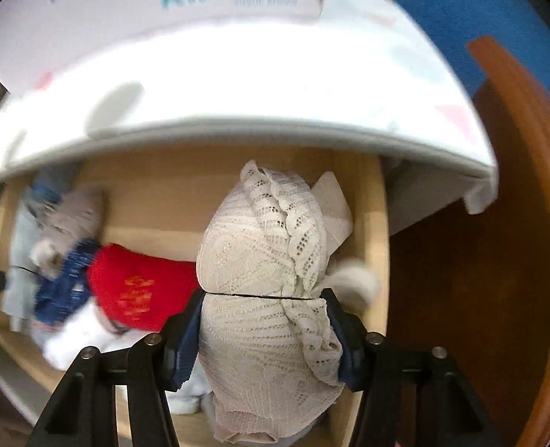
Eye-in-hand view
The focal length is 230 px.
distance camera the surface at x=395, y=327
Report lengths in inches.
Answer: around 11 inches
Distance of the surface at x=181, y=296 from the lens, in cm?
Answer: around 14 centimeters
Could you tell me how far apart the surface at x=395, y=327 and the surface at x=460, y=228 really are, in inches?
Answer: around 7 inches
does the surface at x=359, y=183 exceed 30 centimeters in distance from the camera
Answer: nope
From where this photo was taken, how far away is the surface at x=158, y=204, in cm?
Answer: around 20 centimeters
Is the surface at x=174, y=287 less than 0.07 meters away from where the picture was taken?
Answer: nope
